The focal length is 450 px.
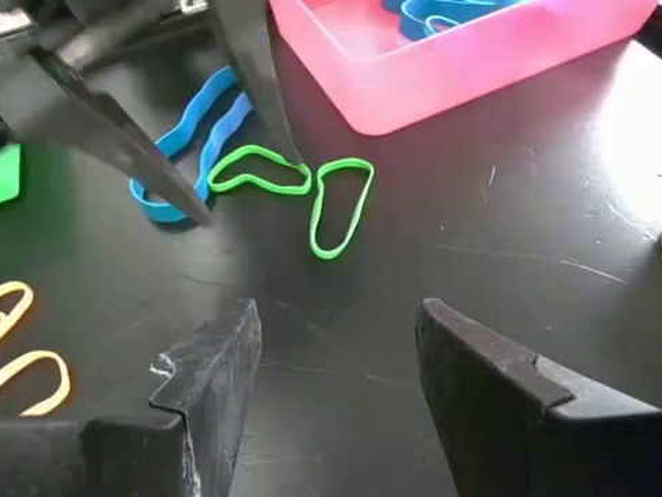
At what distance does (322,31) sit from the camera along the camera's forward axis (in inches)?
10.54

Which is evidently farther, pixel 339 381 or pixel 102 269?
pixel 102 269

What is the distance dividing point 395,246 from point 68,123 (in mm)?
172

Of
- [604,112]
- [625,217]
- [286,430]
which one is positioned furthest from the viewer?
[604,112]

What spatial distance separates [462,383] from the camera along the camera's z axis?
0.083m

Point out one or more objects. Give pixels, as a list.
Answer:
- blue band (182, 135)
- green band (259, 176)

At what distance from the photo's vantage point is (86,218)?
11.29 inches

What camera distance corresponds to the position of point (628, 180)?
0.270 metres

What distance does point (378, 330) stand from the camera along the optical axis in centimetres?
23.0

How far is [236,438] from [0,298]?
24.7cm

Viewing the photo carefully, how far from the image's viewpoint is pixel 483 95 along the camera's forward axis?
31.8 cm

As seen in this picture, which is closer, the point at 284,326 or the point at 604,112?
the point at 284,326

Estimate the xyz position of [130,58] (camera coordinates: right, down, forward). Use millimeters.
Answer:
(-180, -170, 387)

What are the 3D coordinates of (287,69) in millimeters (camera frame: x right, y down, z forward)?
(-35, -142, 355)

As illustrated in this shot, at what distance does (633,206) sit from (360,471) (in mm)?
206

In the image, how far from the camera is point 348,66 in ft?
0.848

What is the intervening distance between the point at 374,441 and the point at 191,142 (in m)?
0.233

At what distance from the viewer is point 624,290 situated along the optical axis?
0.764ft
